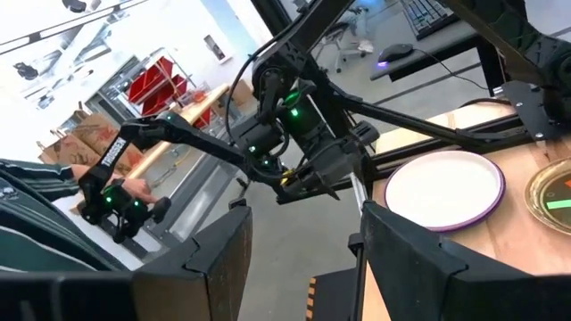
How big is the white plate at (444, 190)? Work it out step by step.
True size ≈ 20.6 cm
Edges: (385, 191), (503, 191)
Size in pixels = 503 - 385 = 118 px
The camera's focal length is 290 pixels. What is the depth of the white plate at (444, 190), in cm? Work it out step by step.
Distance = focal length * true size / size in pixels = 290 * 20.6 / 118 = 50.6 cm
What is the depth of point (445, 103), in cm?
216.3
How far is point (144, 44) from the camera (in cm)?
411.4
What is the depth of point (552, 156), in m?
0.476
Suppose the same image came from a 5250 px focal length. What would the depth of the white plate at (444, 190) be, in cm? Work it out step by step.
Distance = focal length * true size / size in pixels = 5250 * 20.6 / 118 = 916.5 cm
